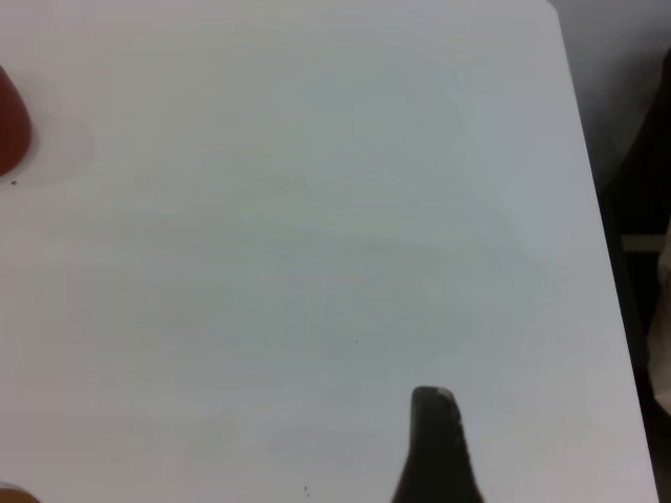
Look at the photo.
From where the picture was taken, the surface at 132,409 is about 43.0 centimeters away.
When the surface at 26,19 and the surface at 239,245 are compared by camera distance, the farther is the surface at 26,19.
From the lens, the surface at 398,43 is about 63.5 centimeters away.
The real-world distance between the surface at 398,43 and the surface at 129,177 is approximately 29.6 centimeters.
